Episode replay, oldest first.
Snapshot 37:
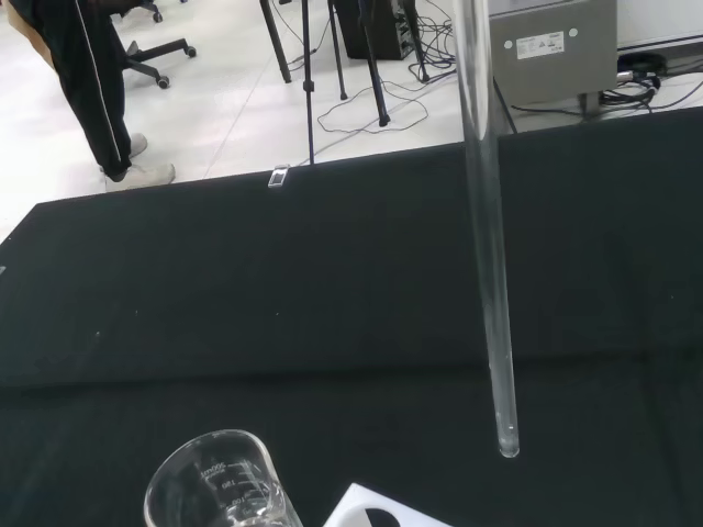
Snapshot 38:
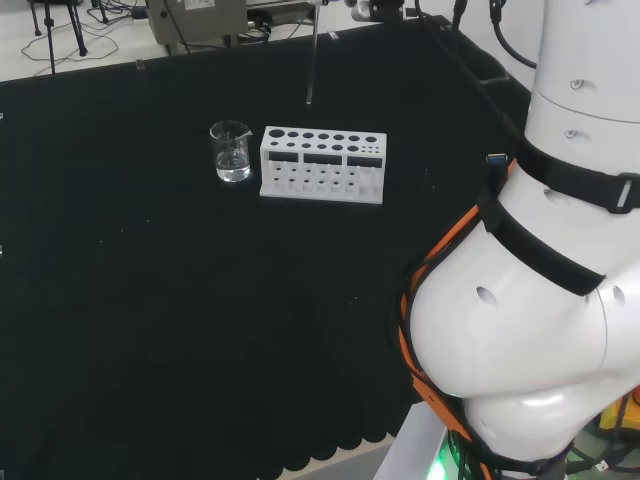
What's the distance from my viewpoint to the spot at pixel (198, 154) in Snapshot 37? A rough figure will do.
around 271 centimetres

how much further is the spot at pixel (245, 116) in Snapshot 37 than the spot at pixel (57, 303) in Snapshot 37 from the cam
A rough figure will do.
around 219 centimetres

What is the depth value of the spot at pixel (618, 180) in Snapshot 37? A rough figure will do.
around 64 centimetres

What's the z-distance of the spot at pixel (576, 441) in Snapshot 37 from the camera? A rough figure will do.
around 43 centimetres

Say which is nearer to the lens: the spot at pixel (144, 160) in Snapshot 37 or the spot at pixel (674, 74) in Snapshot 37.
the spot at pixel (674, 74) in Snapshot 37

